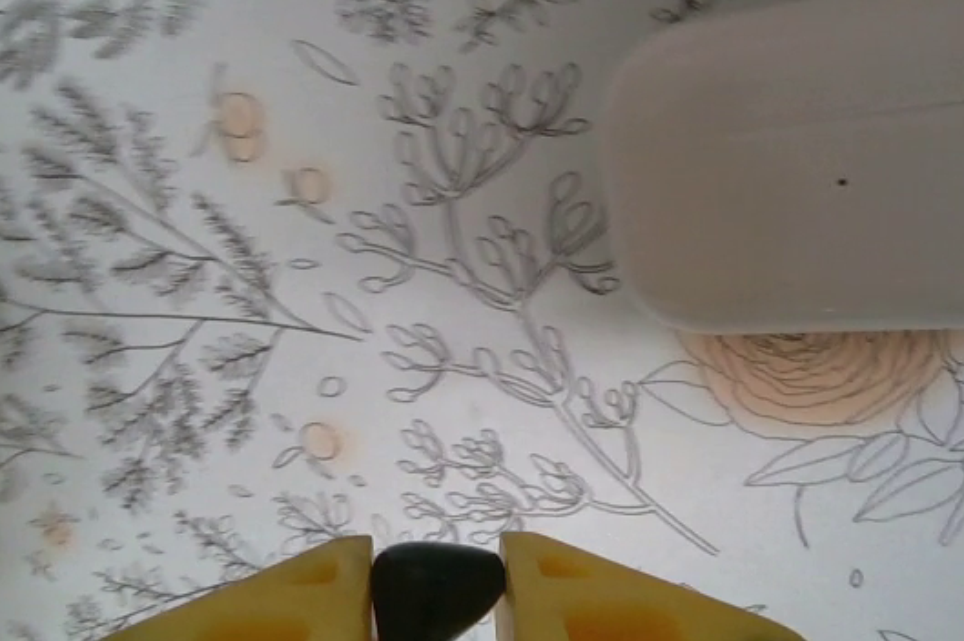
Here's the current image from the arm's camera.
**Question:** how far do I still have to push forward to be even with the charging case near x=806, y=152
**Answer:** Still 0.02 m.

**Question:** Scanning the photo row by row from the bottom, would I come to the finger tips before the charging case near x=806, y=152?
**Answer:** Yes.

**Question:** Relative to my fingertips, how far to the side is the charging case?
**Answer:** Maybe 0.05 m to the right.

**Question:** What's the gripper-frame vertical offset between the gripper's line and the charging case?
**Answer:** Looks like 0.05 m up.

